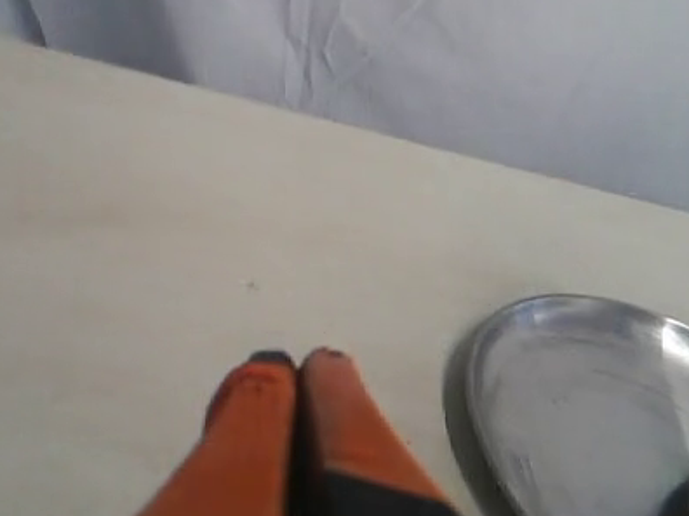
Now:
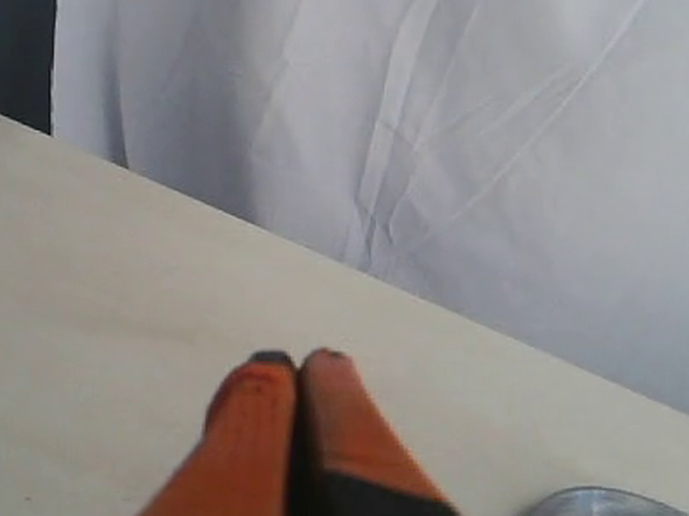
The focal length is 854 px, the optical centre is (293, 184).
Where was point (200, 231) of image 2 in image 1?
[119, 102]
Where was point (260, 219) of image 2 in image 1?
[189, 69]
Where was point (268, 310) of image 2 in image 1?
[199, 175]
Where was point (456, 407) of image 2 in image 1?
[401, 239]
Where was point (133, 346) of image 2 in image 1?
[55, 244]
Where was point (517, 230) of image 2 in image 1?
[456, 38]
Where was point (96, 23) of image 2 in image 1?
out of view
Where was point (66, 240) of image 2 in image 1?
out of view
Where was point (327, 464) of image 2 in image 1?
on the gripper
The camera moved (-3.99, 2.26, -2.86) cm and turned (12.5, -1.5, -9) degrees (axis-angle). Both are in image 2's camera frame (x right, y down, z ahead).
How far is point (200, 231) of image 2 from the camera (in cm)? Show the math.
Same point in image 1: (119, 102)
Lens distortion: small
Corrected for the turn = (119, 102) rotated by (-12.5, 1.5, 9) degrees = (142, 264)
Shift in x = 142 − 200 = -58 px
Pixels from centre = 142 − 293 = -151 px
Depth = (focal length × move right − pixels from centre × move ahead) / shift = (854 × (-3.99) − (-151) × (-2.86)) / (-58) = (-3407.46 − 431.86) / (-58) = -3839.32 / (-58) = 66.2 cm
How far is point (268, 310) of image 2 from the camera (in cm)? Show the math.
Same point in image 1: (199, 175)
Lens distortion: small
Corrected for the turn = (199, 175) rotated by (-12.5, 1.5, 9) degrees = (208, 350)
Shift in x = 208 − 268 = -60 px
Pixels from centre = 208 − 293 = -85 px
Depth = (focal length × move right − pixels from centre × move ahead) / shift = (854 × (-3.99) − (-85) × (-2.86)) / (-60) = (-3407.46 − 243.1) / (-60) = -3650.56 / (-60) = 60.8 cm
